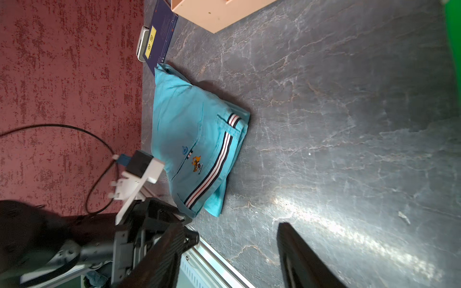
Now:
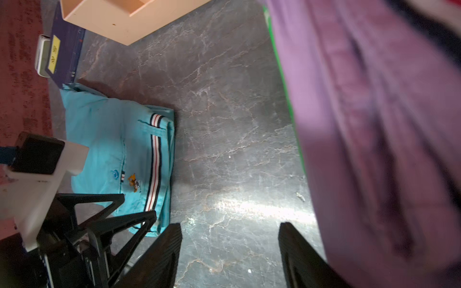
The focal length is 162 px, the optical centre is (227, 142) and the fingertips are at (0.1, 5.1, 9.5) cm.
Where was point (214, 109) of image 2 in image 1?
[298, 101]
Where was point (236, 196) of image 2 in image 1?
[310, 197]
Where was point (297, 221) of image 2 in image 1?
[392, 245]
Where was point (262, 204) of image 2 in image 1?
[343, 212]
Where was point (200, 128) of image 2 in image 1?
[278, 119]
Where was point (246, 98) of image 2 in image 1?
[344, 92]
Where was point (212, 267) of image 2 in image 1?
[270, 258]
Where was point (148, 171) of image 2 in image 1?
[214, 160]
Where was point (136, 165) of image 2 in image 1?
[204, 150]
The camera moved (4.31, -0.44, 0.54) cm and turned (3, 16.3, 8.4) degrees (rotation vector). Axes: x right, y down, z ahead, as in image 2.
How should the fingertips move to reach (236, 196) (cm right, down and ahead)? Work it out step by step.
In image 1: (310, 197)
Lens distortion: small
Without the rotation = (310, 197) rotated by (-3, -16.3, -8.4) degrees = (266, 192)
Disparity in x = 266 − 236 = 30 px
Pixels from centre = 266 − 227 = 39 px
Depth = (focal length × move right − pixels from centre × move ahead) / disparity = (162 × 4.31 − 39 × 0.54) / 30 = (698.22 − 21.06) / 30 = 677.16 / 30 = 22.6 cm
Right of the camera ≈ 1.2 cm
Down from the camera ≈ 7.1 cm
From the fingertips = (right, down, depth) − fingertips = (1.2, 7.1, 22.6) − (0.1, 5.1, 9.5) = (1.1, 2.0, 13.1) cm
Would the fingertips close on that exact spot? no
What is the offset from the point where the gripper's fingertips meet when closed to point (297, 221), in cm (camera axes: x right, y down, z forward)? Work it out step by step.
In image 1: (392, 245)
Lens distortion: small
Without the rotation = (392, 245) rotated by (-3, -16.3, -8.4) degrees = (331, 216)
Disparity in x = 331 − 297 = 34 px
Pixels from centre = 331 − 227 = 104 px
Depth = (focal length × move right − pixels from centre × move ahead) / disparity = (162 × 4.31 − 104 × 0.54) / 34 = (698.22 − 56.16) / 34 = 642.06 / 34 = 18.9 cm
Right of the camera ≈ 8.2 cm
Down from the camera ≈ 8.7 cm
From the fingertips = (right, down, depth) − fingertips = (8.2, 8.7, 18.9) − (0.1, 5.1, 9.5) = (8.1, 3.6, 9.4) cm
Would the fingertips close on that exact spot? no
